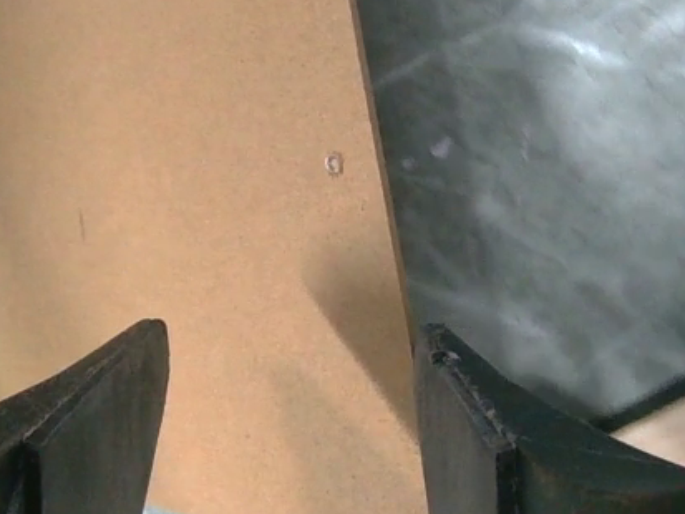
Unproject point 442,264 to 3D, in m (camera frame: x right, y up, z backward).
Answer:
(0.027, -0.002, -0.195)

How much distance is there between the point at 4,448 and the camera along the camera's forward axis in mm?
79

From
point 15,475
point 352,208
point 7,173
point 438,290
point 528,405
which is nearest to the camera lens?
point 15,475

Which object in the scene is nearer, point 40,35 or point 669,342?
point 669,342

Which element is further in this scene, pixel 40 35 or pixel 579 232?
pixel 40 35

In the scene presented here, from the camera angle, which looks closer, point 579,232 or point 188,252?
point 579,232

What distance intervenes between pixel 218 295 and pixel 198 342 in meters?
0.019

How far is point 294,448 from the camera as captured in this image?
0.647 ft

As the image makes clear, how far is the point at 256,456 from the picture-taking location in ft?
0.684

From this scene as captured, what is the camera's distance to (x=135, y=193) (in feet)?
0.719

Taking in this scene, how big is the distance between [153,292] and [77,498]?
5.27 inches

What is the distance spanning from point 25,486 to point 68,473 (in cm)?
1.3

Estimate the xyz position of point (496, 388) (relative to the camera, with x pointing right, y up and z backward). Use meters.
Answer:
(0.022, -0.019, -0.105)

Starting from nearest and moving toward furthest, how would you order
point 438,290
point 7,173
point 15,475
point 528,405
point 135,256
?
point 15,475, point 528,405, point 438,290, point 135,256, point 7,173

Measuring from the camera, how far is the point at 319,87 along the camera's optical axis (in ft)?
0.535

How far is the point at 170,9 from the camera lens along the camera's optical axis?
19.0cm

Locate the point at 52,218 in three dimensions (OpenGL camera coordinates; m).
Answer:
(-0.105, 0.014, -0.256)

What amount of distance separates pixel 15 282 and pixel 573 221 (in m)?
0.220

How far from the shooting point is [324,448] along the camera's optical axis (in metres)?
0.190

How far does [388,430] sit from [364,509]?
0.088 feet

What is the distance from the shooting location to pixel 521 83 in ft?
0.566

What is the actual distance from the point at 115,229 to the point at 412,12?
116 millimetres

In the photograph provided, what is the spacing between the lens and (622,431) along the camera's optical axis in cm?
17.0
